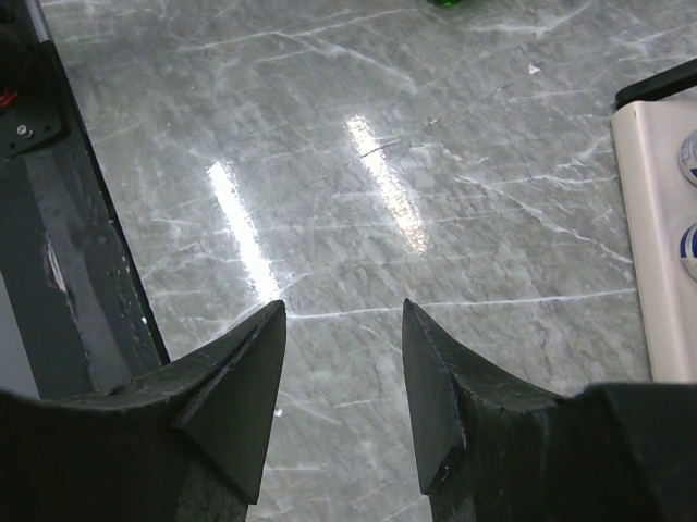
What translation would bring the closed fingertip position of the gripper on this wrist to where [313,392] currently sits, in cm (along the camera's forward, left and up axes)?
(21.5, 3.2, -9.5)

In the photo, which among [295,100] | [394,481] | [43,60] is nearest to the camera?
[394,481]

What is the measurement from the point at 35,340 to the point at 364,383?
0.309 m

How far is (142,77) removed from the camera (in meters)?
0.437

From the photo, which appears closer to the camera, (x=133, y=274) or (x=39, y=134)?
(x=133, y=274)

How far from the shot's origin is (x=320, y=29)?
0.423 m

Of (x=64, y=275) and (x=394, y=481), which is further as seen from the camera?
(x=64, y=275)

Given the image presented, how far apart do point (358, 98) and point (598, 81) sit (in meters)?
0.218

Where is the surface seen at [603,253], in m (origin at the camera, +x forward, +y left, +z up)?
(0.357, -0.208, 0.004)

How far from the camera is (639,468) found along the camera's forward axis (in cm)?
3.0

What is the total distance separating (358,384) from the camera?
1.184ft

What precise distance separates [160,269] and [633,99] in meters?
0.440

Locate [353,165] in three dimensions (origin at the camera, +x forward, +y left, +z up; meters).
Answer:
(0.395, 0.003, 0.086)

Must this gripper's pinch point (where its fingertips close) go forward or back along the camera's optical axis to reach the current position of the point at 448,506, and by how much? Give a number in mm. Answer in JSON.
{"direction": "back", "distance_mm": 73}

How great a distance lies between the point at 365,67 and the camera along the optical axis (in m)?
0.410

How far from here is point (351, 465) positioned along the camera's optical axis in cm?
35.0

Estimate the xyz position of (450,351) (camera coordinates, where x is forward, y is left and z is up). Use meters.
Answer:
(0.097, -0.021, -0.021)

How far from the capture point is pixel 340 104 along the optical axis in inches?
16.00

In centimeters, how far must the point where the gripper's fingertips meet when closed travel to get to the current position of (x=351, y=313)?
22.4

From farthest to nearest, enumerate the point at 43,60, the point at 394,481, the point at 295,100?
the point at 43,60 → the point at 295,100 → the point at 394,481

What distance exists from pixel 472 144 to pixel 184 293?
295mm

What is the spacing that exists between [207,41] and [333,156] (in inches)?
7.35

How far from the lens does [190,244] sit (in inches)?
15.72

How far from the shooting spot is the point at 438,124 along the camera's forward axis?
0.392 meters

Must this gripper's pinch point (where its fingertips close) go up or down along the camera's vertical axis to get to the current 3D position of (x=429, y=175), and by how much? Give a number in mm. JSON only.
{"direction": "up", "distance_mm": 93}

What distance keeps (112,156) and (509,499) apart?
1.559 feet

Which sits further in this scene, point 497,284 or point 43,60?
point 43,60
